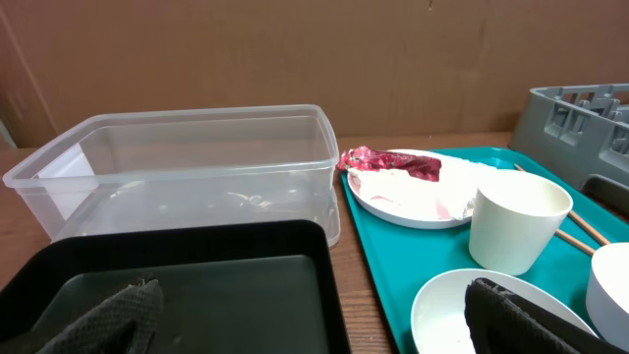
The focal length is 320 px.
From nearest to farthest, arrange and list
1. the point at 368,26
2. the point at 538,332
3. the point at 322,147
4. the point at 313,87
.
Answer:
the point at 538,332 < the point at 322,147 < the point at 368,26 < the point at 313,87

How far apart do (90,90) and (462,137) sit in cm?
67.9

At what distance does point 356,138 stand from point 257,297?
39.2 cm

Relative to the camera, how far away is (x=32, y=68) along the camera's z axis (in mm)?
528

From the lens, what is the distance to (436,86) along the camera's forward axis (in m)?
0.584

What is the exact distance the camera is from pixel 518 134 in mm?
551

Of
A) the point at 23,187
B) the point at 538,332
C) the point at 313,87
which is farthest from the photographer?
the point at 313,87

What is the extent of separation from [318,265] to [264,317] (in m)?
0.073

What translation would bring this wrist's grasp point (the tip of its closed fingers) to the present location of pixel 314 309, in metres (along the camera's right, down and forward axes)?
(0.000, 0.082, 0.187)

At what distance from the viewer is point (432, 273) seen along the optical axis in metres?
0.315

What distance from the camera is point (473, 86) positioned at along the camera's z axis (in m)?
0.590

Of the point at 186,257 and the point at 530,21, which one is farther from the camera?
the point at 530,21

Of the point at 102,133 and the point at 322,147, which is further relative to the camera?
the point at 102,133

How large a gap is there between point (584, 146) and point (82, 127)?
664 mm

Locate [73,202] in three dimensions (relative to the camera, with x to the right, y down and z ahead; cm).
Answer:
(-23.0, 2.3, 30.1)

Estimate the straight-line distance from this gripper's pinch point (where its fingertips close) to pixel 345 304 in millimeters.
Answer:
213

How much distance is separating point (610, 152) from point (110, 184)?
583 mm

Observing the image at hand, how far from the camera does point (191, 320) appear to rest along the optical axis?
273 mm

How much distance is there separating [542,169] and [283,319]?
430 millimetres

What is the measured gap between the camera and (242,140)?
460mm

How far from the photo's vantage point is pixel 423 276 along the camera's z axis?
0.312m

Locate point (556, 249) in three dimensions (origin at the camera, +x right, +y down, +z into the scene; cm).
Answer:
(26.0, 7.7, 34.1)

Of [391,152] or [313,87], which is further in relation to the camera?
[313,87]

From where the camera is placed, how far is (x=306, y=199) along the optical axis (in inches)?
12.78

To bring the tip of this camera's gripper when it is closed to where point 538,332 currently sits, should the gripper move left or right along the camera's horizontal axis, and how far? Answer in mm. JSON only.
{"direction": "right", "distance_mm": 48}

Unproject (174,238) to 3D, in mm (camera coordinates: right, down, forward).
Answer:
(-140, 60, 315)

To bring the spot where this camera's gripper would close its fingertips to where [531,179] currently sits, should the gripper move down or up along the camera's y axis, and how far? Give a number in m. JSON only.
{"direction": "up", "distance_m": 0.032}
